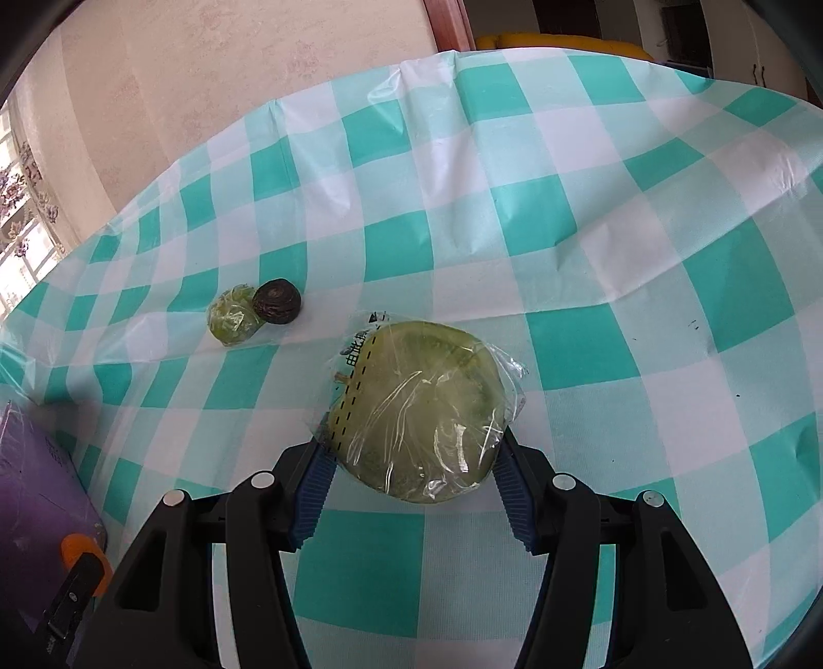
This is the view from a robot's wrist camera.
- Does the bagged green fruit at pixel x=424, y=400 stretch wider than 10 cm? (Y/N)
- N
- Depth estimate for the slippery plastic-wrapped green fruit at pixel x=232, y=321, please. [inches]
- The depth is 8.9 in.
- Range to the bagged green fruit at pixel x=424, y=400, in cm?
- About 9.7 cm.
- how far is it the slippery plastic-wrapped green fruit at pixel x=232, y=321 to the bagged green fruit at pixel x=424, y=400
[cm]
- The distance is about 20.2 cm.
